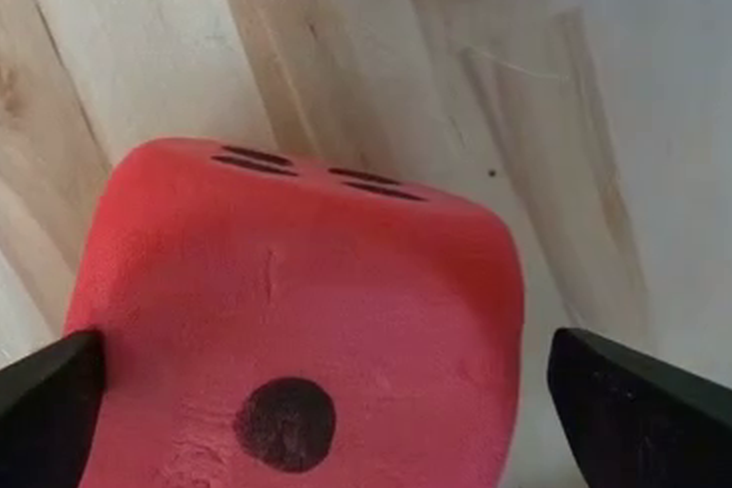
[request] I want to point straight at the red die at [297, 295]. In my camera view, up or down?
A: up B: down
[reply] A
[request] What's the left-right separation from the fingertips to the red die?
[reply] left by 0.6 centimeters
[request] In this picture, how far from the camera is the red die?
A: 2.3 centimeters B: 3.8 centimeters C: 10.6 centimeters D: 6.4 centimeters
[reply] C
